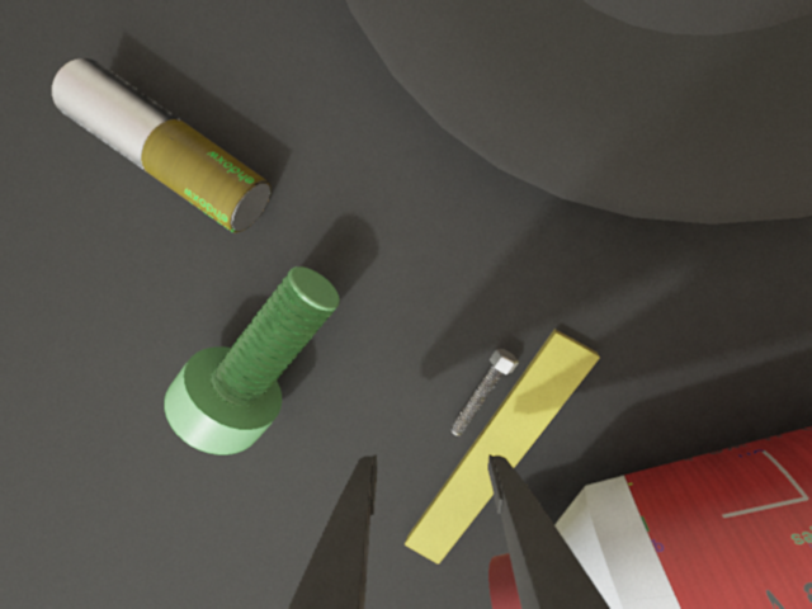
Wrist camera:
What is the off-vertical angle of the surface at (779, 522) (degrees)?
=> 29 deg.
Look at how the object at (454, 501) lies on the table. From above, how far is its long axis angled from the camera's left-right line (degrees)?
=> 63 deg.
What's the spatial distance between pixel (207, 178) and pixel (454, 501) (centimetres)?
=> 15.1 cm.
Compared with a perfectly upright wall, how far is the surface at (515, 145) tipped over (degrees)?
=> 70 deg.
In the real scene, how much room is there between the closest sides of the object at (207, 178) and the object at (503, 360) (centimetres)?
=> 9.7 cm.
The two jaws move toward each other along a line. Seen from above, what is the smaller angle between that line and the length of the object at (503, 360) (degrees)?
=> 63 deg.
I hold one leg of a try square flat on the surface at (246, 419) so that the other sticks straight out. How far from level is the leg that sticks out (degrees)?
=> 0 deg.
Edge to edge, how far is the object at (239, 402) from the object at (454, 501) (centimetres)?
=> 7.0 cm.
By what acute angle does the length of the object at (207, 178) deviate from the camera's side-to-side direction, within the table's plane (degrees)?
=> 33 deg.
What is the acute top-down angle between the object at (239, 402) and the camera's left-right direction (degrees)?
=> 49 deg.
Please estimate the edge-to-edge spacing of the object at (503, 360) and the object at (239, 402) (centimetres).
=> 5.6 cm.
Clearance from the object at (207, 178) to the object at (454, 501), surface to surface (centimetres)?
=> 11.0 cm.
